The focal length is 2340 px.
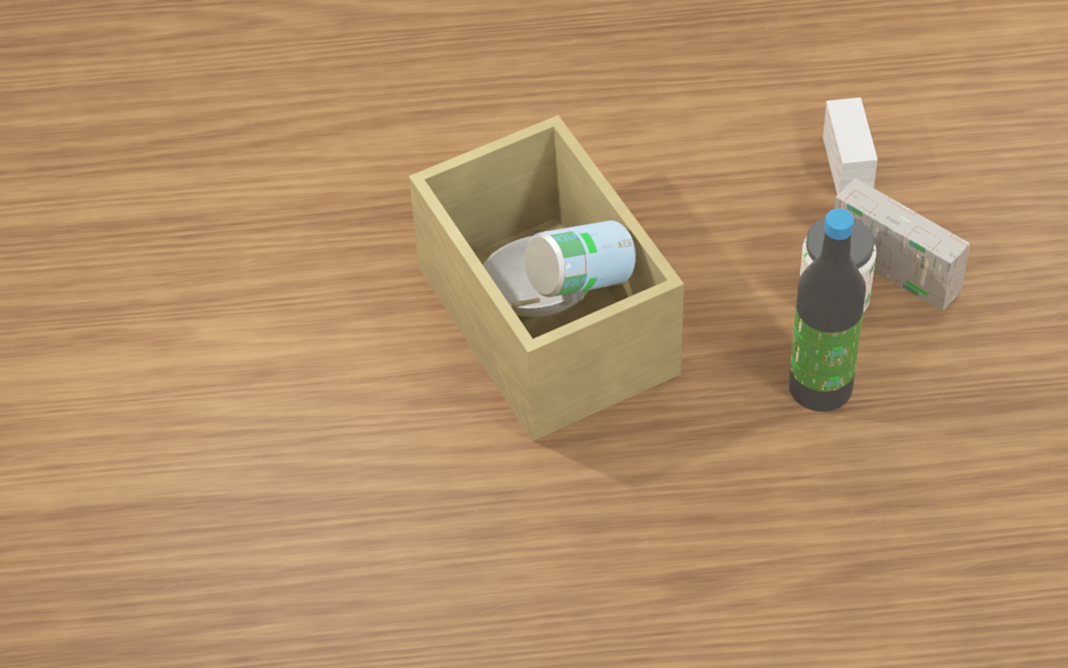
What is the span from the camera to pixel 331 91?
308.6 cm

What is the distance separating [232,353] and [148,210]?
10.39 inches

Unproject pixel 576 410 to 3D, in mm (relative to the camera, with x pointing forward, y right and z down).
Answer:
(2728, 49, 89)

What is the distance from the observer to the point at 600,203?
2.760 m

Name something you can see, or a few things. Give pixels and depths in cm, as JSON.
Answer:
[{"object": "block", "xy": [848, 143], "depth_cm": 291.1}, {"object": "bottle", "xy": [828, 321], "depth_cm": 261.0}]

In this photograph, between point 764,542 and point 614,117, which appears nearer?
point 764,542

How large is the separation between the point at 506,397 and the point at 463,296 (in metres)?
0.130

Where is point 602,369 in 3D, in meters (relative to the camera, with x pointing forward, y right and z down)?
(2.693, 0.079, 0.041)

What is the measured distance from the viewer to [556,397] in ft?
8.815

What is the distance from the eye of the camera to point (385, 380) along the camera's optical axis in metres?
2.789

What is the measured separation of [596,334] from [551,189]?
315 mm

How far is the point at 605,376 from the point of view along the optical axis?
2.706 metres

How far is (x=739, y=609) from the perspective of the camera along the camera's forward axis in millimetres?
2581

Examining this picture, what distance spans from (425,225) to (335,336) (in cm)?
18.2

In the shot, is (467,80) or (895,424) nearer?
(895,424)

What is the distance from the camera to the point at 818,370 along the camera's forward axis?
2682 mm

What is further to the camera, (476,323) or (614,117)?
(614,117)

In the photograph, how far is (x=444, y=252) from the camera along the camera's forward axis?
2.753 meters
